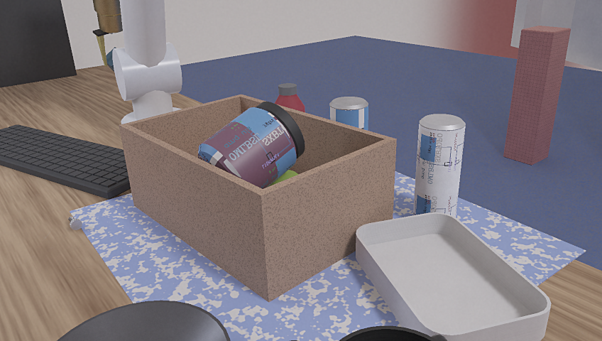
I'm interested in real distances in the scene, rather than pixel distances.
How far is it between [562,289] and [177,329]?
0.383 metres

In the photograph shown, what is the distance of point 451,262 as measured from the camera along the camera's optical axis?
0.548 meters

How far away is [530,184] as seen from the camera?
240.4 cm

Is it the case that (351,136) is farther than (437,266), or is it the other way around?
(351,136)

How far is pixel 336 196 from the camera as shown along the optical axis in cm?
52.8

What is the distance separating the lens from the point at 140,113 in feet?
3.106

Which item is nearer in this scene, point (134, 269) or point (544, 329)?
point (544, 329)

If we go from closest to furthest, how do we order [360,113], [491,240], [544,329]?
1. [544,329]
2. [491,240]
3. [360,113]

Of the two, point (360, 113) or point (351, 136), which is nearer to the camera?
point (351, 136)

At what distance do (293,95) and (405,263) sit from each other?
36.8 cm

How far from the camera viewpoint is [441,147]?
575 millimetres

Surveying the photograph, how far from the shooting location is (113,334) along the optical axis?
0.448 m

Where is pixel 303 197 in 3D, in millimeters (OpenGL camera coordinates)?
(2, -27, -492)

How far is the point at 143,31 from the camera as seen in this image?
857 millimetres

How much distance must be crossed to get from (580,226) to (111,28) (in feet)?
6.211

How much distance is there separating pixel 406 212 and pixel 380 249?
10.4 centimetres

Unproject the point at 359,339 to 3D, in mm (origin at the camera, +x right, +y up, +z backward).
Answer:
(37, -106, -310)

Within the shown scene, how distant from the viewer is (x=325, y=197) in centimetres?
51.5

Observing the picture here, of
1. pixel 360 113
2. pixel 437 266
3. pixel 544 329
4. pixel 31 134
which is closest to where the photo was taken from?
pixel 544 329

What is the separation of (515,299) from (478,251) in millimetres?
68

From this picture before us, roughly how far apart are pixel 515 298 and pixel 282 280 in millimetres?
231

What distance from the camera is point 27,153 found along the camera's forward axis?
2.828ft

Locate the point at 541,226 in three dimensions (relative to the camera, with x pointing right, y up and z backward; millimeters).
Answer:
(985, -231, -2040)
